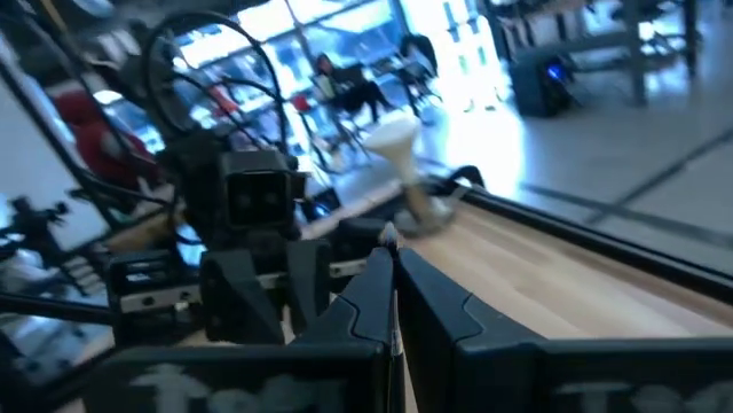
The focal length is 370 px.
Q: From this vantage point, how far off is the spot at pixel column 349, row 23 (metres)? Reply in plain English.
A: From the viewpoint of this photo, the spot at pixel column 349, row 23 is 4.426 m away.
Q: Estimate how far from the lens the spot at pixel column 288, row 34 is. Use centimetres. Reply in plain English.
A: The camera is separated from the spot at pixel column 288, row 34 by 431.5 cm.
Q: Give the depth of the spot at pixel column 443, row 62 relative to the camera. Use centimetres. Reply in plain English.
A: The spot at pixel column 443, row 62 lies at roughly 476.0 cm from the camera.
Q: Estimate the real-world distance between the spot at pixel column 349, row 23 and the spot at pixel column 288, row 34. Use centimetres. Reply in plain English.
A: The Euclidean distance from the spot at pixel column 349, row 23 to the spot at pixel column 288, row 34 measures 74.6 cm.
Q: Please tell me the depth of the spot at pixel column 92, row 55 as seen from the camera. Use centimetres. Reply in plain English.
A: From where the picture was taken, the spot at pixel column 92, row 55 is about 41.1 cm away.
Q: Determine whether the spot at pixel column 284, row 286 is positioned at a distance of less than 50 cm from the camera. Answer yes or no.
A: Yes.
